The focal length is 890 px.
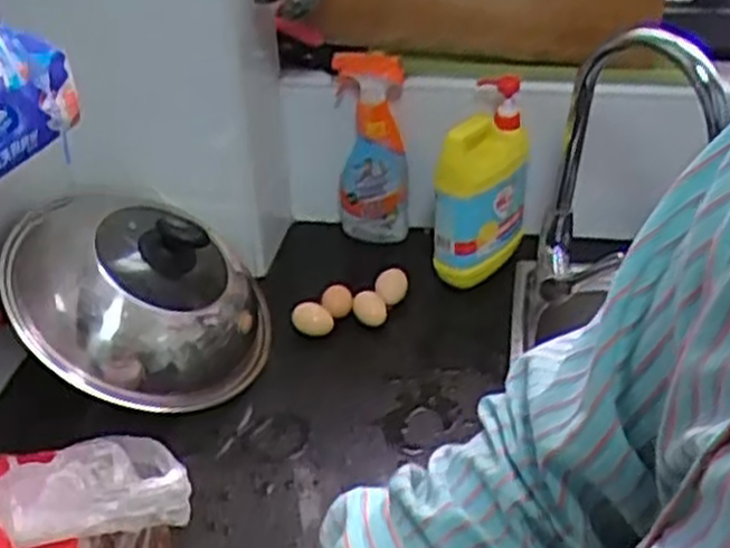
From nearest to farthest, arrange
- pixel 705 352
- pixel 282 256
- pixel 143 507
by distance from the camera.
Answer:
pixel 705 352
pixel 143 507
pixel 282 256

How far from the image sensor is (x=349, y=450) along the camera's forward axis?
37.96 inches

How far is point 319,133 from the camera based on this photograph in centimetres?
121.0

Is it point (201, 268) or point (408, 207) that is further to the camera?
point (408, 207)

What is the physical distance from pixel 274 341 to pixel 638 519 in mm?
795

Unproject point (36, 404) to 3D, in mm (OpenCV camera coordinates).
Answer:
(-392, 155, 1059)

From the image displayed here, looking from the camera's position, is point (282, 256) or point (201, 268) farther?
point (282, 256)

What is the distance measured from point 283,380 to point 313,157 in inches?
12.66

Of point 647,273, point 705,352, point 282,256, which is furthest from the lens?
point 282,256

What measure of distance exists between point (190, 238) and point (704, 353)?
2.488ft

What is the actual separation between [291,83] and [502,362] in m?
0.459

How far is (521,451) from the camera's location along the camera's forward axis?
434mm

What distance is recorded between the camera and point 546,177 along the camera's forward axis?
1145mm

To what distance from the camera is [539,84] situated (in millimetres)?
1097

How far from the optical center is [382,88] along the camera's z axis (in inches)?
45.37

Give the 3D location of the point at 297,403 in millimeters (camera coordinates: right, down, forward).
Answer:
(-79, 152, 1052)

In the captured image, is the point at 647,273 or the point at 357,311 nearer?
the point at 647,273

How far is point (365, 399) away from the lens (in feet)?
3.443

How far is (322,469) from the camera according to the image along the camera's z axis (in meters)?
0.948

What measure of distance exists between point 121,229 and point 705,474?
836 millimetres

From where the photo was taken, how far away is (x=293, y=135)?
1185 mm

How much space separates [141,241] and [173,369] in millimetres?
153

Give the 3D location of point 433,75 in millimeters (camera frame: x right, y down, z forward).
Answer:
(88, -257, 1159)
